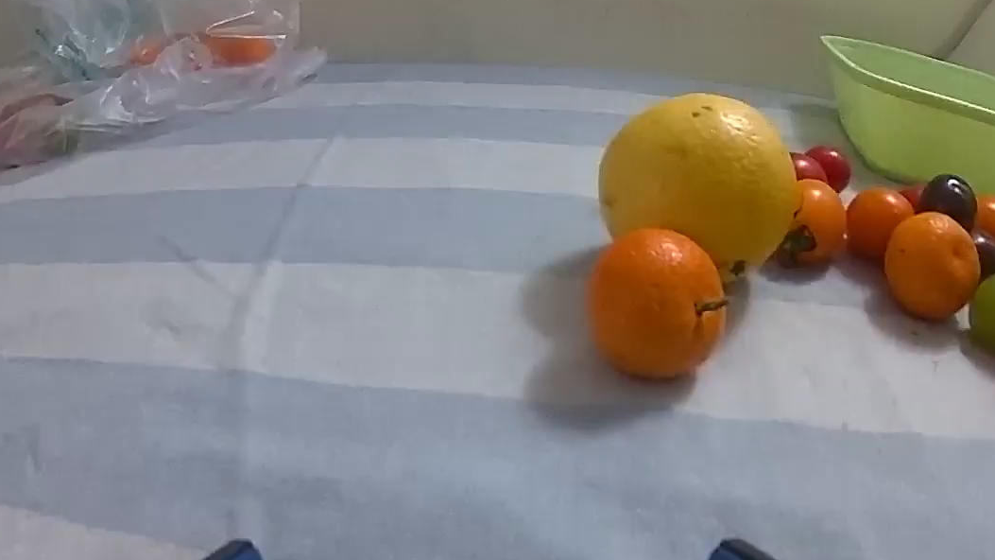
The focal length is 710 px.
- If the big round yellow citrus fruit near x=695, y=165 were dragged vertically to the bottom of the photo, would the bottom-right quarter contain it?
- Yes
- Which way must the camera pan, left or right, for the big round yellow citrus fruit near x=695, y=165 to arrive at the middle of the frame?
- Right
